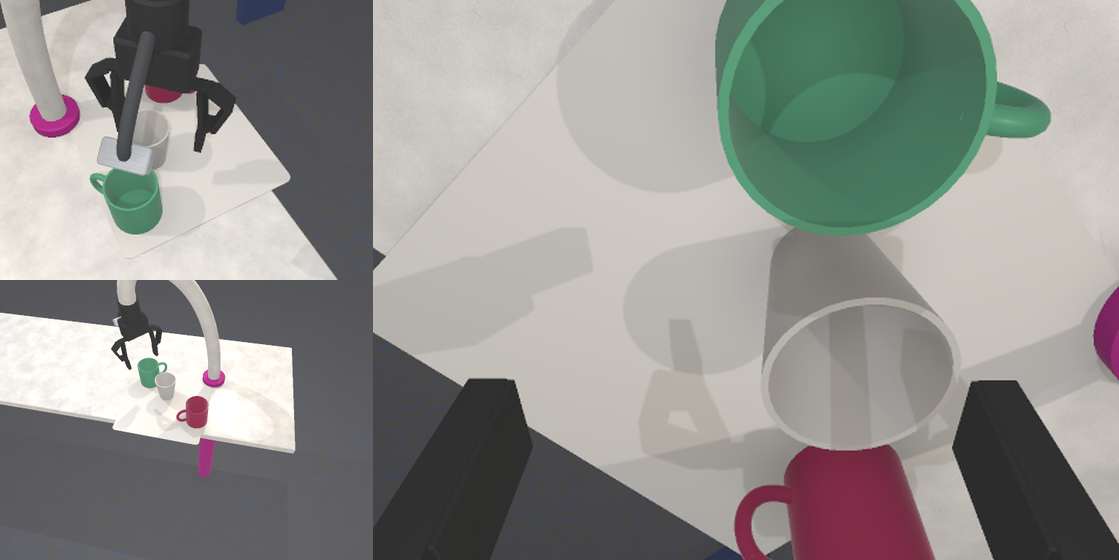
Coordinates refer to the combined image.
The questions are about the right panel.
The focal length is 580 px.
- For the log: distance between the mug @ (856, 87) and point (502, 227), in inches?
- 6.9 inches
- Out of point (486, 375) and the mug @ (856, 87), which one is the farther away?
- point (486, 375)
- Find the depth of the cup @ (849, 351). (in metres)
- 0.282 metres
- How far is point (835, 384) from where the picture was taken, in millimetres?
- 268 millimetres
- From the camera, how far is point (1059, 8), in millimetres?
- 240 millimetres
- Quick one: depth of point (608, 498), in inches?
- 68.1 inches
